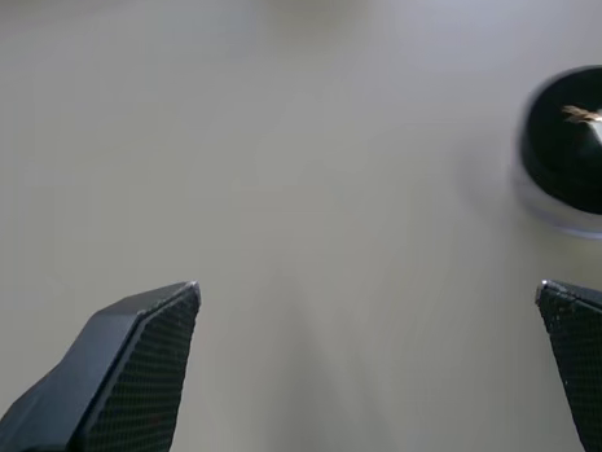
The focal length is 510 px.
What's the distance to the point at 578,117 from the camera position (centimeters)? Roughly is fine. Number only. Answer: 16
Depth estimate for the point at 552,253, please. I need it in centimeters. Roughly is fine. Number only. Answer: 16
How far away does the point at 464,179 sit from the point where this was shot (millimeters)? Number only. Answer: 178
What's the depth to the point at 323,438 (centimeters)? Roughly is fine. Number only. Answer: 14
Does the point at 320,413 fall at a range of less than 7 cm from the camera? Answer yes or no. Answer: no
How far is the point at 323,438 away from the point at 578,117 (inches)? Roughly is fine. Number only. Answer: 5
